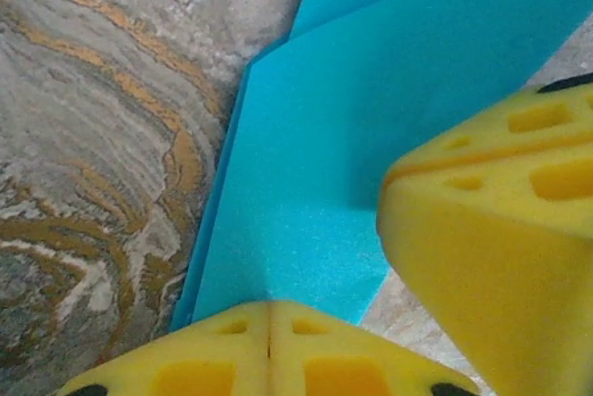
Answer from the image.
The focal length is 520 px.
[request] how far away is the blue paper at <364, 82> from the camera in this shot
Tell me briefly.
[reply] It's about 9.2 cm away.
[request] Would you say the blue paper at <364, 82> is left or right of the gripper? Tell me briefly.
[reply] My answer: right.
